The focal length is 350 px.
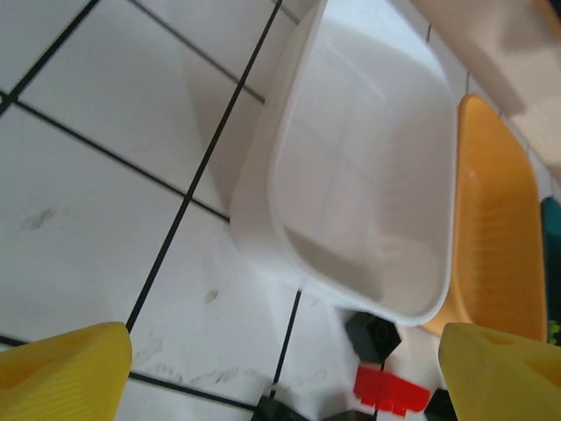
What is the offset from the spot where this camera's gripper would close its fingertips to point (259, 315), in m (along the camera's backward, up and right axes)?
(-0.130, -0.032, -0.014)

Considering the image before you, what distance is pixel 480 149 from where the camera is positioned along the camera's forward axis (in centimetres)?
40.1

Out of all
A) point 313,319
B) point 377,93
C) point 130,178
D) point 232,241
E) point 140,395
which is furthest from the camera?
point 377,93

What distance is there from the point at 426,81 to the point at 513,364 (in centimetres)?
30.7

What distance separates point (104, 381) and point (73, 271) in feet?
0.35

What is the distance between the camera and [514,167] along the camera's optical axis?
401 mm

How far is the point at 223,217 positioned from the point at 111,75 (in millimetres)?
106

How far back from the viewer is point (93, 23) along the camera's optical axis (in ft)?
0.66

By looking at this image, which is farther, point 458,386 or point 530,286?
point 530,286

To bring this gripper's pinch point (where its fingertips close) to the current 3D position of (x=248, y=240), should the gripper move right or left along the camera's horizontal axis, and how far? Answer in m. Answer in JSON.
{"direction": "left", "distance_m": 0.019}

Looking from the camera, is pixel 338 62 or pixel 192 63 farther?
pixel 338 62

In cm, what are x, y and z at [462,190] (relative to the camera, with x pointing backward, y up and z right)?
(-41.6, 2.6, 22.1)

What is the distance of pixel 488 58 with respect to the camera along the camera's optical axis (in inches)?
19.59

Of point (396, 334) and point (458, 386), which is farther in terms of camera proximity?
point (396, 334)

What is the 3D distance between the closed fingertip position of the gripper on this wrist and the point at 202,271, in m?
0.12

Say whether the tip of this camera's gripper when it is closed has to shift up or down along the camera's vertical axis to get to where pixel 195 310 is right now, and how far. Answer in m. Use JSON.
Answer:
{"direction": "down", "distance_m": 0.023}

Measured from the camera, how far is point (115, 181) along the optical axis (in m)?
0.19

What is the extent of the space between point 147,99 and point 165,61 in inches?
1.25

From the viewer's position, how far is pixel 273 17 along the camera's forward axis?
0.29 m

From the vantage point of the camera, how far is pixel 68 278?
0.17m

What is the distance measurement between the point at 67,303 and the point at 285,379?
0.14 meters

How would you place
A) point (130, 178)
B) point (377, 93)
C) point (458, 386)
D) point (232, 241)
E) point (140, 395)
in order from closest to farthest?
point (458, 386) < point (140, 395) < point (130, 178) < point (232, 241) < point (377, 93)

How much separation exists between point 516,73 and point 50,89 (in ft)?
1.94

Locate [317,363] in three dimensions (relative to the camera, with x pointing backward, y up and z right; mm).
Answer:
(-243, -106, 27)

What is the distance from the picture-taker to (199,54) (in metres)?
0.24

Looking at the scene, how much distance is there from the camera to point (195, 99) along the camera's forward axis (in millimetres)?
230

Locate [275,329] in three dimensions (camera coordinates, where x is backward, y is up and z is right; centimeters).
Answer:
(-22.9, -7.7, -0.2)
